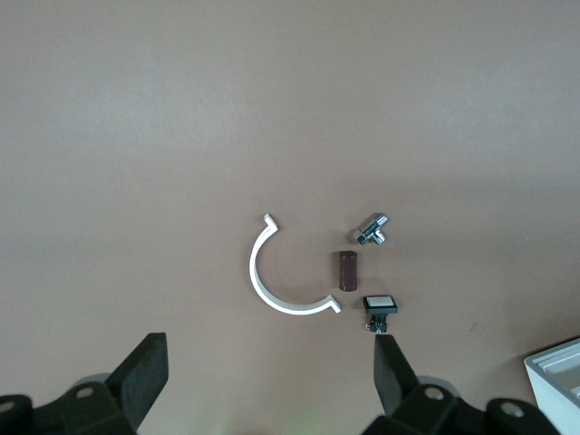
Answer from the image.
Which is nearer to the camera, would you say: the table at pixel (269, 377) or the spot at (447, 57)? The spot at (447, 57) is nearer the lens.
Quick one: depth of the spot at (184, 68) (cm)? The depth is 51.6 cm.
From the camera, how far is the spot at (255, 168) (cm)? Estimated at 54.9 cm.
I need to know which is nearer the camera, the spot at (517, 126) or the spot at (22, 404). That would be the spot at (22, 404).
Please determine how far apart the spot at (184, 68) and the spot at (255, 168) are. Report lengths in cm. Approximately 17.8 cm.
